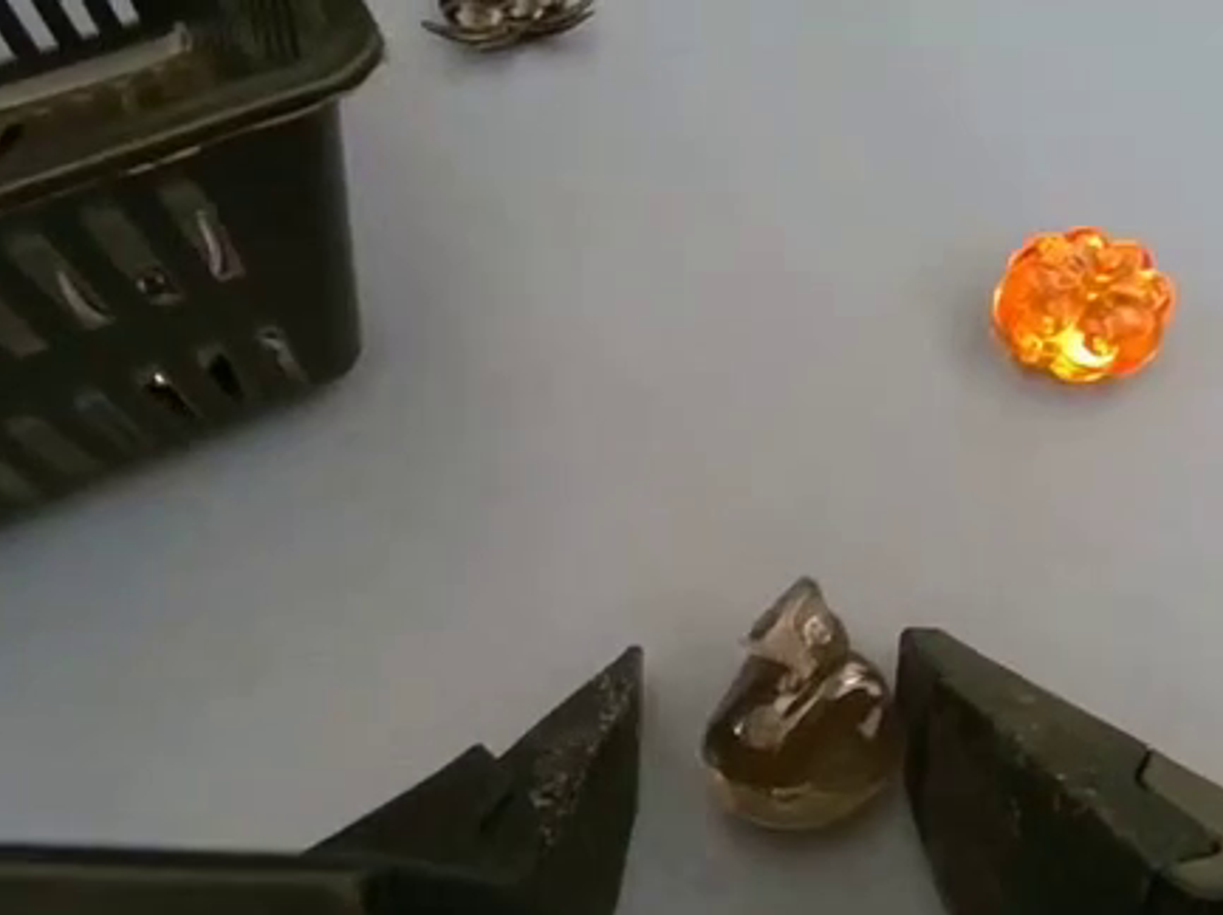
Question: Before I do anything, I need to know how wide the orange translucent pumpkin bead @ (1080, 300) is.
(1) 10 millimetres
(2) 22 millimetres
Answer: 2

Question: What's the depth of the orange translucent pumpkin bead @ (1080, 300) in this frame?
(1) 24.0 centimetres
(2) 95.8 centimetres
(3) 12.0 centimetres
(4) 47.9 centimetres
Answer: 3

